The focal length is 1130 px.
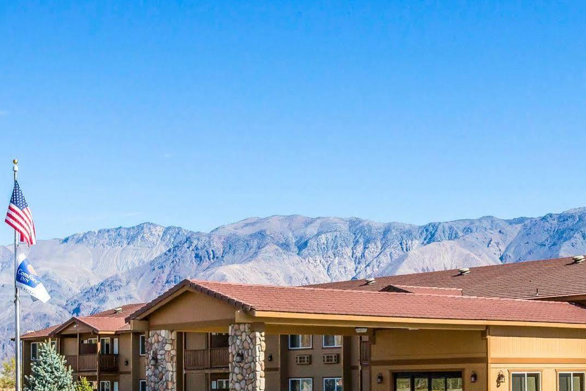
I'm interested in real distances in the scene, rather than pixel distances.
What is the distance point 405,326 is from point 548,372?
19.8ft

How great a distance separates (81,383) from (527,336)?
1452 cm

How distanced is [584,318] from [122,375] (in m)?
29.4

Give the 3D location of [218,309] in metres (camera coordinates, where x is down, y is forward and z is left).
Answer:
(3.45, 33.99, 2.26)

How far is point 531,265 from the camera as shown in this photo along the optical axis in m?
49.6

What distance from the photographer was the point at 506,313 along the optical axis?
120 ft

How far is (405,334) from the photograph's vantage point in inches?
1532

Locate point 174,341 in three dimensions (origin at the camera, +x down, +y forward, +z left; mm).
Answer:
(5022, 38650, 4070)

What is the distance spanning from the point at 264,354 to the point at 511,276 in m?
16.4

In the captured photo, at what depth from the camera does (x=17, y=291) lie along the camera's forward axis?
1256 inches

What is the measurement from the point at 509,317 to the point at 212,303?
9535 millimetres

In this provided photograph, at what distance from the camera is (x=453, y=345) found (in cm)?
3677

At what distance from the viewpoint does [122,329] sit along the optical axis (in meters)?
59.1

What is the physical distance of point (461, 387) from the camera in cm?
3647

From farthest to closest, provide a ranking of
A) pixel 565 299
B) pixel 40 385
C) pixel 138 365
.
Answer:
pixel 138 365, pixel 565 299, pixel 40 385

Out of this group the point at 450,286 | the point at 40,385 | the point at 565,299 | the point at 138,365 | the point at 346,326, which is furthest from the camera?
the point at 138,365

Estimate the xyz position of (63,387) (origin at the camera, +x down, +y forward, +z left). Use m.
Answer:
(4.71, 27.44, 5.61)

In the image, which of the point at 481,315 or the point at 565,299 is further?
the point at 565,299

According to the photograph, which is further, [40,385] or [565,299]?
[565,299]

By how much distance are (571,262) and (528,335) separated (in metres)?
12.2

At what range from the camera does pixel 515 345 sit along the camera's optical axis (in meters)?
36.2

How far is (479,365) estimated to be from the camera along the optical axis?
35661 mm

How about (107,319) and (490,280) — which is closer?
(490,280)
